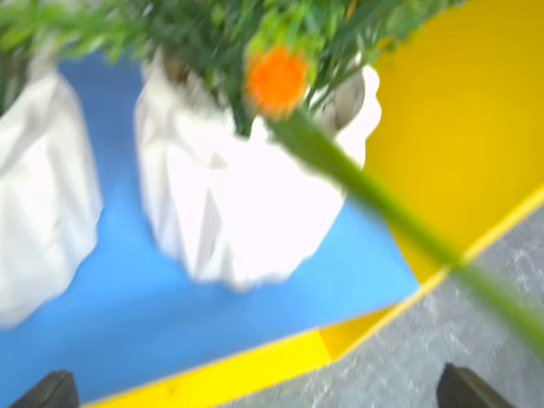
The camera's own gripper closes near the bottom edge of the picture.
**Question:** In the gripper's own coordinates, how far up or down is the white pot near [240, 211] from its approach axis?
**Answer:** up by 2.0 cm

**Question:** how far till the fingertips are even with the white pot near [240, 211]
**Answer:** about 5.0 cm

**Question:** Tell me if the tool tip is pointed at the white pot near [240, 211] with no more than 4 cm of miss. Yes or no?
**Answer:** yes

